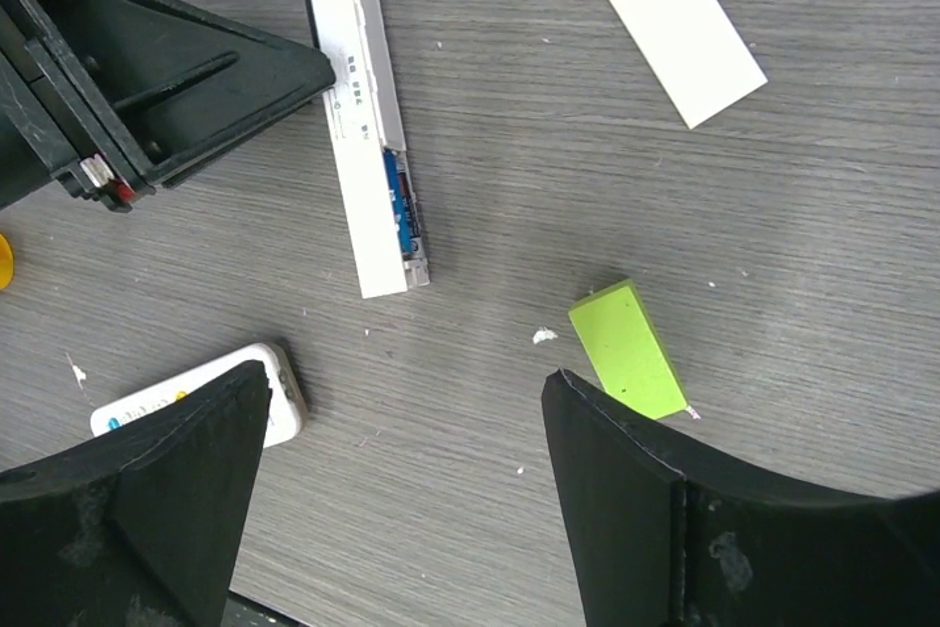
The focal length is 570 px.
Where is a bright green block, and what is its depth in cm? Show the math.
Position in the image: (611, 324)
Endpoints: (596, 371), (659, 341)
Span in pixels = √((659 - 596)² + (371 - 341)²) = 70 px
True span ≈ 2.5 cm
Distance = focal length × true span / span in pixels = 570 × 2.5 / 70 = 20.4 cm
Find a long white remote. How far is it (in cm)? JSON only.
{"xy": [295, 413], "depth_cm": 27.1}
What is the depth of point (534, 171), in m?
0.23
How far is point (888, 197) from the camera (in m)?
0.20
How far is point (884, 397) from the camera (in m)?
0.20
